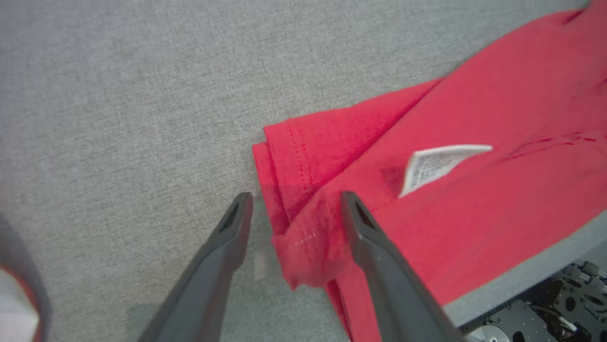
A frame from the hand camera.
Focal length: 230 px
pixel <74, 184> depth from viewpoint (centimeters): 11.3
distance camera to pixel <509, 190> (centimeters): 13.7
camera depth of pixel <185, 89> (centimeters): 12.2
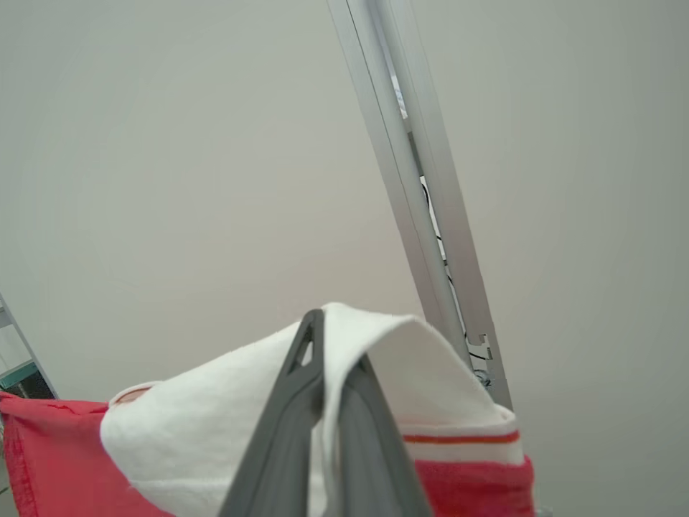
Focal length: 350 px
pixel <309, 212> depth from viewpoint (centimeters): 41.4
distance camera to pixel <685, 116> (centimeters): 27.8
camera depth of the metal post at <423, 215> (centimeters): 37.4
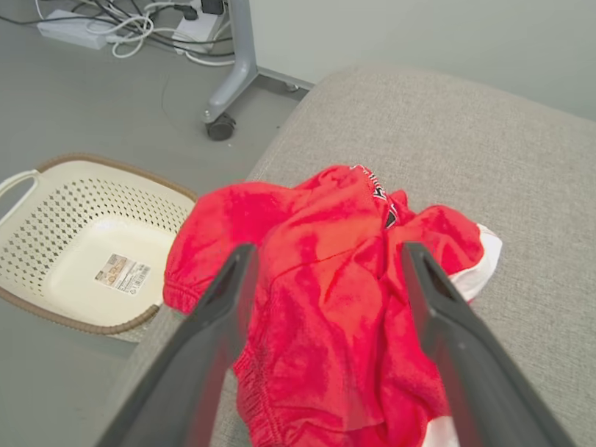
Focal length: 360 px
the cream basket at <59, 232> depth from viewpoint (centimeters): 63.5
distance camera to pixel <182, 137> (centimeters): 83.5
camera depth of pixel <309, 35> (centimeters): 71.1
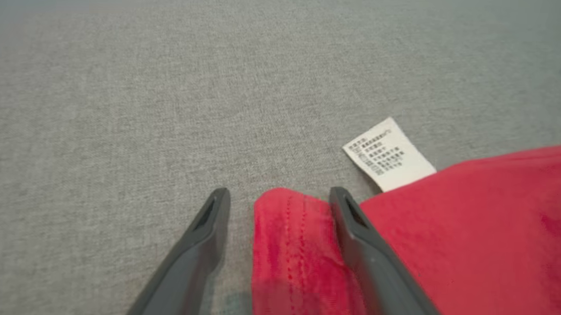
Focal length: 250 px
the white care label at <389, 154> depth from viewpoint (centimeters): 11.3
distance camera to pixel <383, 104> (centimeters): 13.7
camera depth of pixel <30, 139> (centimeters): 11.2
